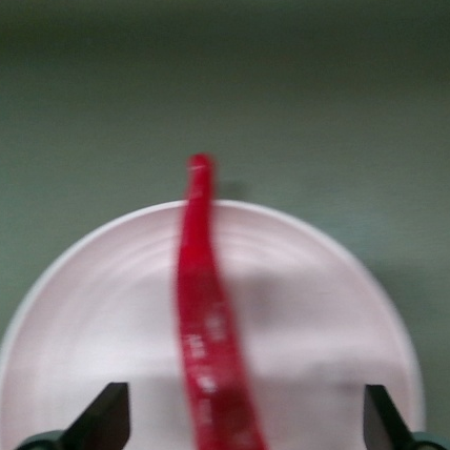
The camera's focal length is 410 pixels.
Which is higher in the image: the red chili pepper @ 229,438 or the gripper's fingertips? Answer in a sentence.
In the image, the gripper's fingertips appear higher than the red chili pepper @ 229,438.

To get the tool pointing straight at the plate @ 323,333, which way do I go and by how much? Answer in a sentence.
Lining the jaws up with the plate @ 323,333 requires a translation of 36 mm to the right and 10 mm up.

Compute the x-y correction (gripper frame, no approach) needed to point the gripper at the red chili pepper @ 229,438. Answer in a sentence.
To center the red chili pepper @ 229,438 on the tool axis, the gripper moves 11 mm to the left and 40 mm down.

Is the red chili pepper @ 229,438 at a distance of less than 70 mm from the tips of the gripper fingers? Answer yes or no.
yes

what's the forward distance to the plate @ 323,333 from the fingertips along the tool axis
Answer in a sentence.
Projected onto the approach axis, the distance from the fingertips to the plate @ 323,333 comes to 44 mm.

